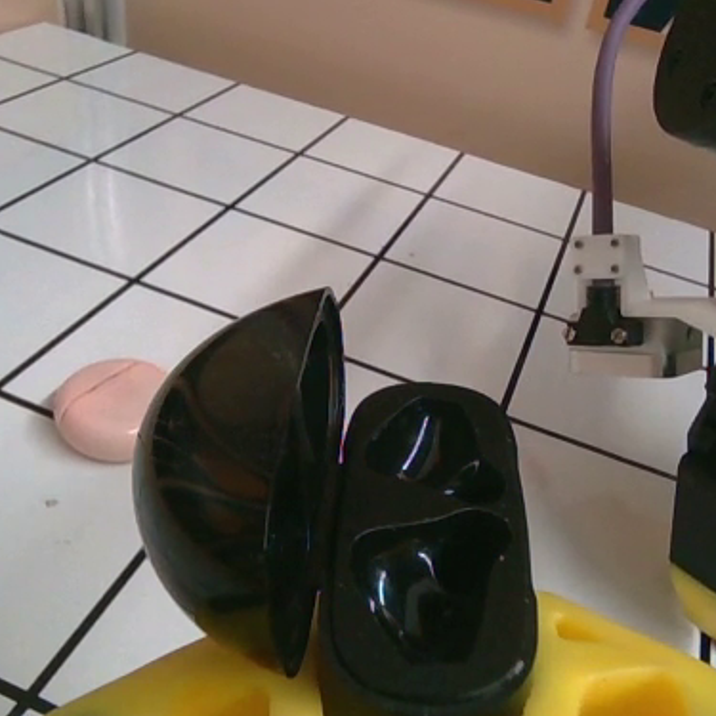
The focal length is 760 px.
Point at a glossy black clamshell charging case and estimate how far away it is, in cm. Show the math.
Pixel: (398, 526)
Edge pixels: (192, 353), (523, 697)
Apparent size = sqrt((523 - 192)**2 + (697 - 353)**2) = 477 px
Real size ~ 4.5 cm
Distance = focal length * real size / apparent size = 760 * 4.5 / 477 = 7.2 cm
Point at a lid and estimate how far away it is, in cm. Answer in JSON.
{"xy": [241, 428], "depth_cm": 6.9}
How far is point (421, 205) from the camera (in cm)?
51.6
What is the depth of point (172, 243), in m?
0.42
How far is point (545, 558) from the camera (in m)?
0.30
